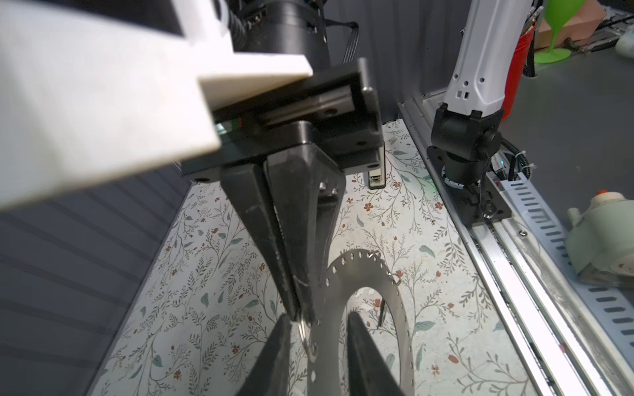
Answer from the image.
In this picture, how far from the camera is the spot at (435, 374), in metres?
0.276 metres
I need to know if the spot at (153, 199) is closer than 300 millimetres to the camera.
No
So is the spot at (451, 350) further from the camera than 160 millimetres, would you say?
Yes
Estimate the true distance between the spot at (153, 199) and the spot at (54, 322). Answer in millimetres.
323 millimetres
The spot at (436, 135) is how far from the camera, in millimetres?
358 millimetres
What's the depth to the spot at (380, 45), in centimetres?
54.4 centimetres
